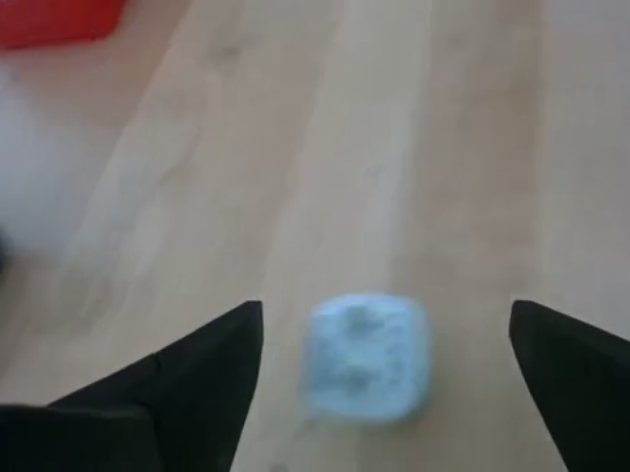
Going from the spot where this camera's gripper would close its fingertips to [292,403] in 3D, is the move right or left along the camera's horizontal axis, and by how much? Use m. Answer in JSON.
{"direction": "left", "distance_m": 0.025}

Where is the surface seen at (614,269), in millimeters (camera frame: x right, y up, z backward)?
(94, -10, -125)

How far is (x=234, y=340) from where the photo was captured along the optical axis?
8.6 cm

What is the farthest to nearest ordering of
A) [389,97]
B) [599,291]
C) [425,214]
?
[389,97] > [425,214] > [599,291]

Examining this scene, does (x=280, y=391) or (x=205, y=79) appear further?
(x=205, y=79)

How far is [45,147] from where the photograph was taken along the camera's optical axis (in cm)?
22.3

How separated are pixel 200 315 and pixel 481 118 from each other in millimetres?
131

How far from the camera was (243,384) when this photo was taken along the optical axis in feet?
0.300

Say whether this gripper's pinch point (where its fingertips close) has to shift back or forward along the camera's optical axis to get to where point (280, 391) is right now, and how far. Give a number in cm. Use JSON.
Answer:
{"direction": "forward", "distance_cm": 2.7}

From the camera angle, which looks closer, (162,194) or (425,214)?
(425,214)

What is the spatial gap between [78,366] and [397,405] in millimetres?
121

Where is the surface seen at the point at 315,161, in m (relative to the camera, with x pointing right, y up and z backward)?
(0.001, 0.030, -0.175)

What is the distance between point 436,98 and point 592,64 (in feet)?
0.206

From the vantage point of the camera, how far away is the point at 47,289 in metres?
0.180

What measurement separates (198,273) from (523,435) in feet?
0.396

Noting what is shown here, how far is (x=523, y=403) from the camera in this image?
11.5 centimetres

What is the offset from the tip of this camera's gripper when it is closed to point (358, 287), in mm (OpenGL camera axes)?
(-3, 3, -36)

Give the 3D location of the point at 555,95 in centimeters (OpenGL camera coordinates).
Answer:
(9.5, 5.5, -16.0)

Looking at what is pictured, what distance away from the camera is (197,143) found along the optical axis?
0.648ft

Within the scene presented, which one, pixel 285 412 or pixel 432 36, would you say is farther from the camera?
pixel 432 36

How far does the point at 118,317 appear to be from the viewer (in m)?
0.164

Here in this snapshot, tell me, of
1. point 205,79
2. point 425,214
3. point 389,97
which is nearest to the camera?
point 425,214

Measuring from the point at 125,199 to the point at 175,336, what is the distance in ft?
0.237

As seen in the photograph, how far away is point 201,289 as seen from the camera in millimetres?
161

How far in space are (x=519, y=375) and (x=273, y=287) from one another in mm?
84

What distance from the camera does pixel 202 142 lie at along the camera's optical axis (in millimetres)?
196

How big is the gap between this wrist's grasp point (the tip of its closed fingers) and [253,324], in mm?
34
